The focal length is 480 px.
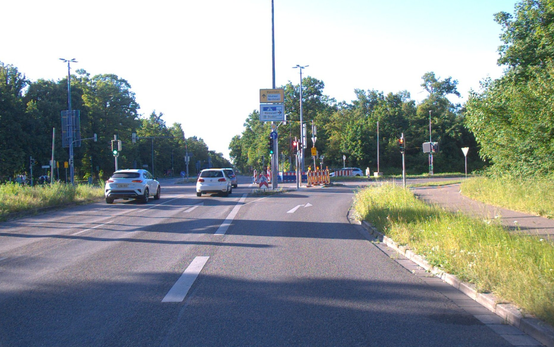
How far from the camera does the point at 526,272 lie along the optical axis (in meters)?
5.41

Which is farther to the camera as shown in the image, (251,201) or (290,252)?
(251,201)

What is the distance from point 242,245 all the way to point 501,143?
43.6ft

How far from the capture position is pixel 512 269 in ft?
19.7

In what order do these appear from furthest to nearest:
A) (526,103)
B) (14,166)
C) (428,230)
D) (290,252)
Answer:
(14,166) > (526,103) > (428,230) > (290,252)

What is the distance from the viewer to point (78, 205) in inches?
819

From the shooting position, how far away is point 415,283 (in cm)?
653

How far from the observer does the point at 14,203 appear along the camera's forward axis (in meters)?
16.3

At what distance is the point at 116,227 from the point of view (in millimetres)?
13075

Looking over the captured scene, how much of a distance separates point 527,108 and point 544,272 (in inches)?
588

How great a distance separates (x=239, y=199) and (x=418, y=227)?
575 inches

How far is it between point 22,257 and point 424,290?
7011 mm

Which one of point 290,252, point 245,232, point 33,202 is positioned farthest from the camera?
point 33,202

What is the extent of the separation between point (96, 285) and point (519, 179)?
56.7ft

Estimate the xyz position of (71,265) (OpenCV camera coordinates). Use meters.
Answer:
(-3.40, 1.45, 8.02)

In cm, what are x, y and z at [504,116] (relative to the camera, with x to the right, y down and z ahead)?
(1016, -243, 2134)

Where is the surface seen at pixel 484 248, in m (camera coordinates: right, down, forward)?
(3.18, 1.09, 7.35)

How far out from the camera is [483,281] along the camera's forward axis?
5.85m

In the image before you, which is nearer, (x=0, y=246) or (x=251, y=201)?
(x=0, y=246)

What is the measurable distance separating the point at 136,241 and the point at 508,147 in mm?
14961

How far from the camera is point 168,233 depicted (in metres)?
12.0

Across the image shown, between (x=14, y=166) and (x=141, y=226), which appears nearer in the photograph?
(x=141, y=226)

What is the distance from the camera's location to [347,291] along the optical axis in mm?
6191
